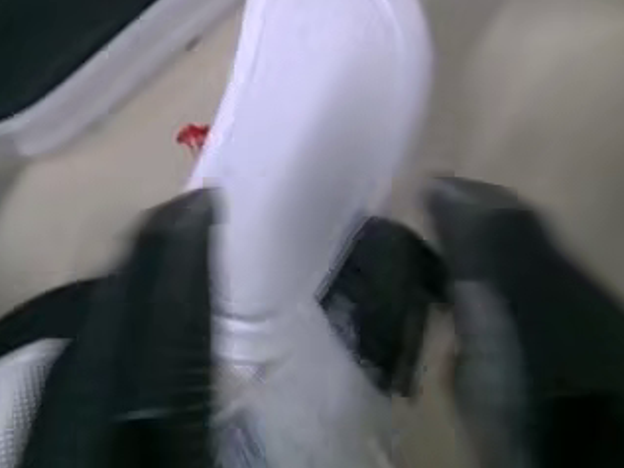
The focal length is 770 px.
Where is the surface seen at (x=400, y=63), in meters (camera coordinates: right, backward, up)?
(0.013, -0.114, 0.025)

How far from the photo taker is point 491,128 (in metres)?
0.185

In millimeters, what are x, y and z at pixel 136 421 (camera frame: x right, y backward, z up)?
(-15, -65, -15)

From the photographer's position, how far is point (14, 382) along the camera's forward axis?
0.466 ft

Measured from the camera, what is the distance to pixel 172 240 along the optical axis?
8.4cm

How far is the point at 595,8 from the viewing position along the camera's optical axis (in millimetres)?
186

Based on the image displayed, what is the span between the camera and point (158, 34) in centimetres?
24.1

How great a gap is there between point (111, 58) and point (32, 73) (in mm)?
26

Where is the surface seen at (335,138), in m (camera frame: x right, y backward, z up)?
(0.003, -0.114, 0.014)

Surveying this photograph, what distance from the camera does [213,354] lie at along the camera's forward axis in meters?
0.073

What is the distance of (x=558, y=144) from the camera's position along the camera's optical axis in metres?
0.176

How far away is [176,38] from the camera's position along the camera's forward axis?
0.796 ft

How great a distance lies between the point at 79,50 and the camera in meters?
0.238

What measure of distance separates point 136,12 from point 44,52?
34mm
